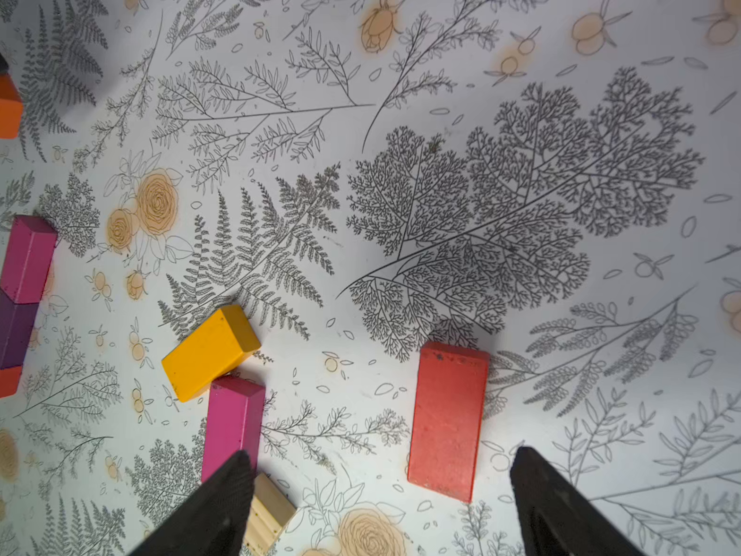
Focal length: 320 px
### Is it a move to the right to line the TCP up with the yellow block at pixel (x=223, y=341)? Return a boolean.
False

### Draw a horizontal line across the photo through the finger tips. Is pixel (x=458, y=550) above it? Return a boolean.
False

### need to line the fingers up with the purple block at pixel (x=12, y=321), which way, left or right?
left

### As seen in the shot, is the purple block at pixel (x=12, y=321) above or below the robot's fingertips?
Above

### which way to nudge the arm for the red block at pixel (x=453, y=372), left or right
right

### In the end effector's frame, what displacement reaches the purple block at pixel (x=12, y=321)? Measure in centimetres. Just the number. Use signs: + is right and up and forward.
(-29.9, -5.1, 15.2)

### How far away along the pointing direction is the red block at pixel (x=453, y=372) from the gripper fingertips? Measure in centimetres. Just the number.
4.6

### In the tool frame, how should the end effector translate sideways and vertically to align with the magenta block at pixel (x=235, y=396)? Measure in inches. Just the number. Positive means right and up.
(-3.3, -1.8)

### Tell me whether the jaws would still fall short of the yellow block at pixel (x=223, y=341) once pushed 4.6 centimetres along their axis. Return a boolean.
True

